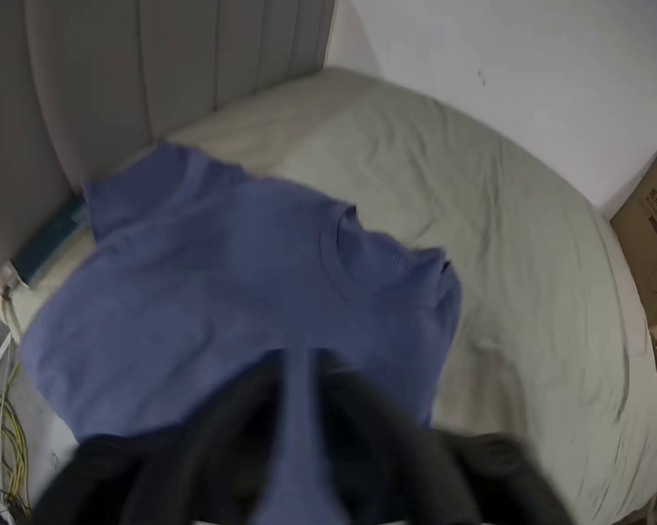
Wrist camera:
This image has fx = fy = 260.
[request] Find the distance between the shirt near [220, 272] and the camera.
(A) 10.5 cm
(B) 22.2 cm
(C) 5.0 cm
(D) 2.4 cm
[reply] B
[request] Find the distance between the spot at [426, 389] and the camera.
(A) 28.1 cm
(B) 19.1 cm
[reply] B
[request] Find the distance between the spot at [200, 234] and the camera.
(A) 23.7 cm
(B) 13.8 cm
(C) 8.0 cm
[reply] A
